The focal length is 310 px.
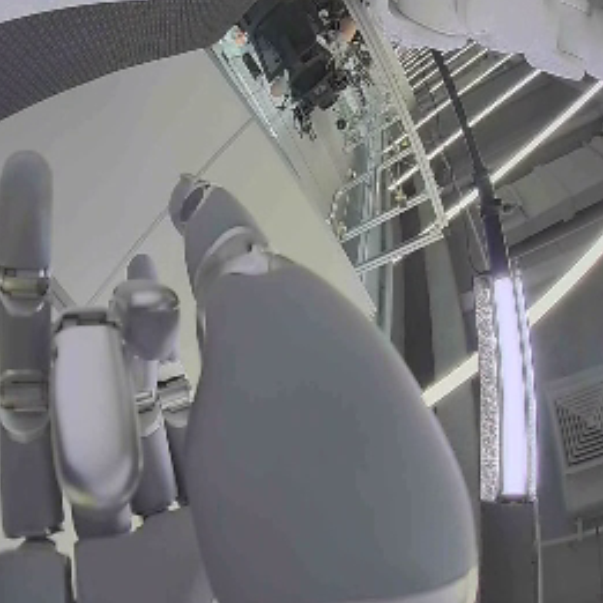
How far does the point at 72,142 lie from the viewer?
0.968 m

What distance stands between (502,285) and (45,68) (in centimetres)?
83.9

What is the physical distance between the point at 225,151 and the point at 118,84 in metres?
0.539

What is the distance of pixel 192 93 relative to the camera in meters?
1.250

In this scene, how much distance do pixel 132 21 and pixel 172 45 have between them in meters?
0.192

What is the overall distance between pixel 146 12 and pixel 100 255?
36.43 inches

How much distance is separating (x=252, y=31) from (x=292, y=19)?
11.01 inches

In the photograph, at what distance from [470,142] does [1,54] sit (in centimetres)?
86.6

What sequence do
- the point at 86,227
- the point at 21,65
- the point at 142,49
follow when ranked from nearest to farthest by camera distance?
the point at 21,65
the point at 142,49
the point at 86,227

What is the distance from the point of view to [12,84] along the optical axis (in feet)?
0.691

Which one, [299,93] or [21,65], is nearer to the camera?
[21,65]

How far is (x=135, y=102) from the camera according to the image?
3.654 ft

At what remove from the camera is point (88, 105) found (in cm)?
98.9

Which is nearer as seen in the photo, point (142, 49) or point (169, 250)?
point (142, 49)

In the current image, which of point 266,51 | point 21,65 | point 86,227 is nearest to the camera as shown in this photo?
point 21,65

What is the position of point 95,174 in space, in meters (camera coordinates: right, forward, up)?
(-0.798, 1.027, 0.423)

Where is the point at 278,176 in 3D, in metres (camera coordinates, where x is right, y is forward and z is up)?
(-0.098, 1.439, 0.471)

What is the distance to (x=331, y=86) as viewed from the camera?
1986mm

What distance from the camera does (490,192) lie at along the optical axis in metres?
0.673

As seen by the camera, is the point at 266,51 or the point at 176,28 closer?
the point at 176,28

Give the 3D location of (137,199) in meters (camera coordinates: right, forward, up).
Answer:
(-0.649, 1.122, 0.340)

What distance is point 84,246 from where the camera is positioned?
999 mm

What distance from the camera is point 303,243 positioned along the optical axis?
1493mm
